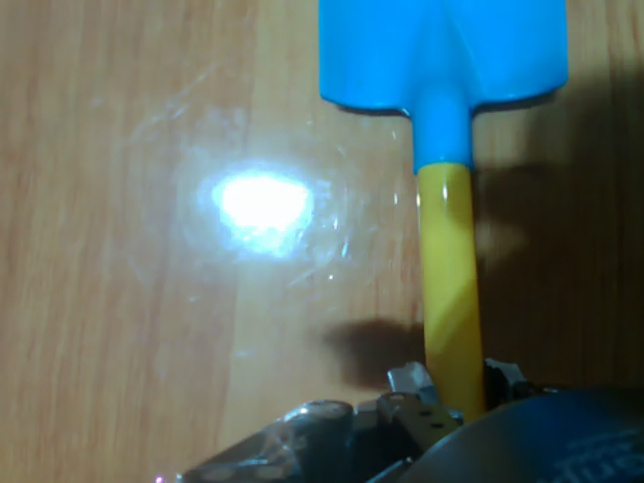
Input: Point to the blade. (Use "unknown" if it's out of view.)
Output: (x=440, y=54)
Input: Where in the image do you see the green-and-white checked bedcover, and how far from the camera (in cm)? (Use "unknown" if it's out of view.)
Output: unknown
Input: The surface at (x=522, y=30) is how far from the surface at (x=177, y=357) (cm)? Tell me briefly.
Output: That's roughly 20.7 centimetres.
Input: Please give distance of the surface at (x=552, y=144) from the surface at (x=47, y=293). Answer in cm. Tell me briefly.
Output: About 24.2 centimetres.
